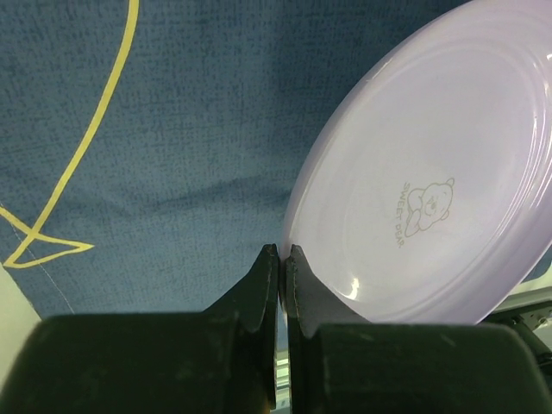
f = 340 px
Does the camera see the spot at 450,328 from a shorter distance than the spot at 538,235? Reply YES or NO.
YES

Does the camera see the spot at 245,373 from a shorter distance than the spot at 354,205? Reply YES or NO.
YES

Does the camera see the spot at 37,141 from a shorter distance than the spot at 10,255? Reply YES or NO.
YES

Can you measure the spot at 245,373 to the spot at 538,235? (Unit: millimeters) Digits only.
239

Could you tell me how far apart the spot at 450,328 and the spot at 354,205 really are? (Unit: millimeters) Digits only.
130

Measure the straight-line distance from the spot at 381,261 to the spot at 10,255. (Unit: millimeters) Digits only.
220

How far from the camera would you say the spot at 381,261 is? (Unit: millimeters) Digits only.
193

